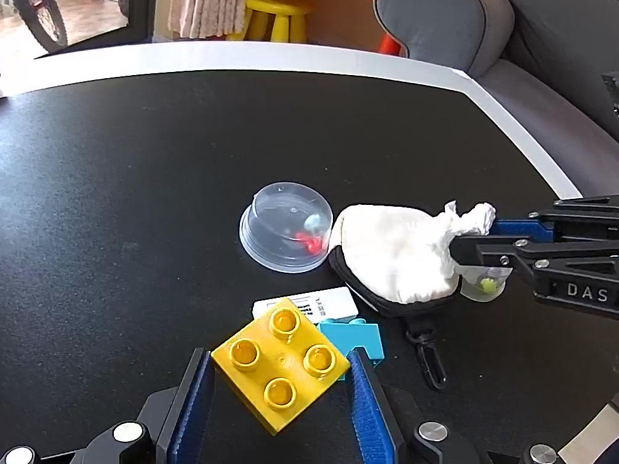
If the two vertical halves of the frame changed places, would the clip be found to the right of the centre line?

No

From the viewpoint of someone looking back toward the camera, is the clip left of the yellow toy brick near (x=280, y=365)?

Yes

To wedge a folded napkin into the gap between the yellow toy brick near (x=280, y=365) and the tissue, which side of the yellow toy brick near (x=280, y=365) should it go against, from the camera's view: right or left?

Right

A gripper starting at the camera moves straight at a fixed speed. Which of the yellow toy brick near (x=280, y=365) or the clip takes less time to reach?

The yellow toy brick

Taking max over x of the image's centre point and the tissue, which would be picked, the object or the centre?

The object

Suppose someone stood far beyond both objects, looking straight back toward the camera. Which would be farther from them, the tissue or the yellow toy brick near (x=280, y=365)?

The yellow toy brick

